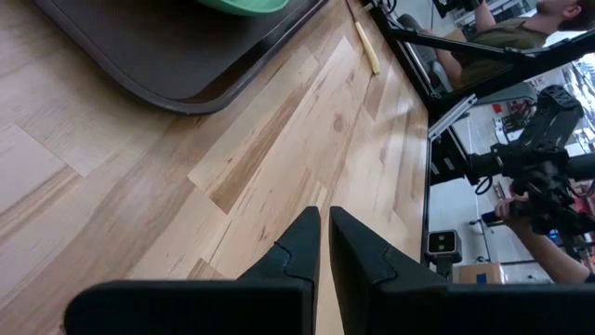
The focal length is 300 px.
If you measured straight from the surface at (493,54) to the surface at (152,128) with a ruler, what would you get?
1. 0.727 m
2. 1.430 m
1
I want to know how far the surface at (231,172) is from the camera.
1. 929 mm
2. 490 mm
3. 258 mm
3
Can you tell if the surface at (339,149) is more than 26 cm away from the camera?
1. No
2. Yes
2
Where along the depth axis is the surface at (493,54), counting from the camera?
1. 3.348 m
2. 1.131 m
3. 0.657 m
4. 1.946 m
3
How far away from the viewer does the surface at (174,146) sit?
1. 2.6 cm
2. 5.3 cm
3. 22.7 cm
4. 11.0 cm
3
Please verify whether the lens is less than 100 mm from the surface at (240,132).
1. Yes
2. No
2
